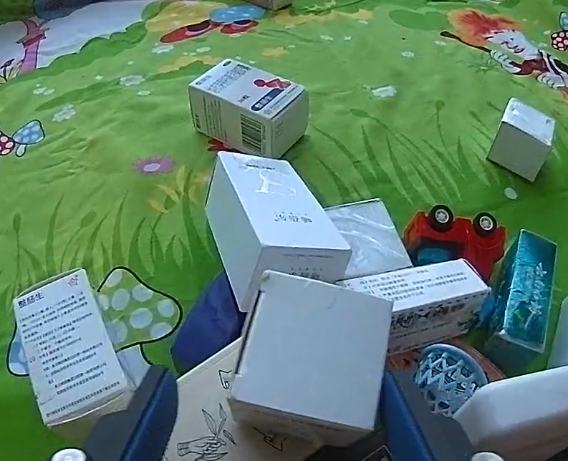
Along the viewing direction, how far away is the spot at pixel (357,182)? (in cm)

It's roughly 27.5 centimetres from the lens.

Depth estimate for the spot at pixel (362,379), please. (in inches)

Close to 4.4 inches.

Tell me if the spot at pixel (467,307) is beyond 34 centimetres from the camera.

nope

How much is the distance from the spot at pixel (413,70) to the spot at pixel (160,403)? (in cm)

I'd say 34.8 centimetres.

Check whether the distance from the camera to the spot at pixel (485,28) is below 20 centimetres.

nope

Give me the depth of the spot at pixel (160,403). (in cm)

Approximately 9.2 centimetres.

